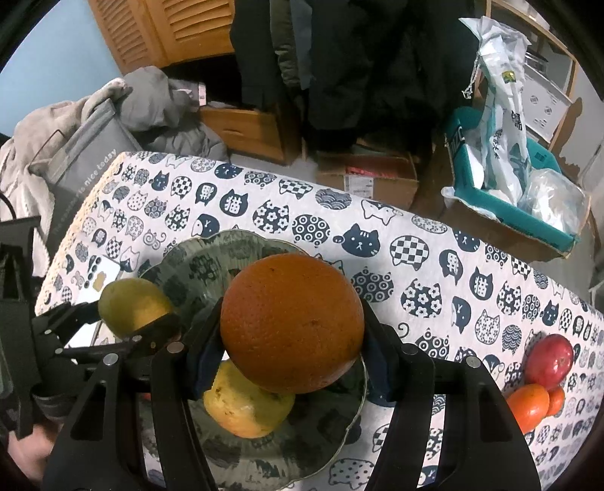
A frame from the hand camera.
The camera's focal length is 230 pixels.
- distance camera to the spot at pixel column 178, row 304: 245 mm
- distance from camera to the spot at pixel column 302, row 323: 78 mm
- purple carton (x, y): not in frame
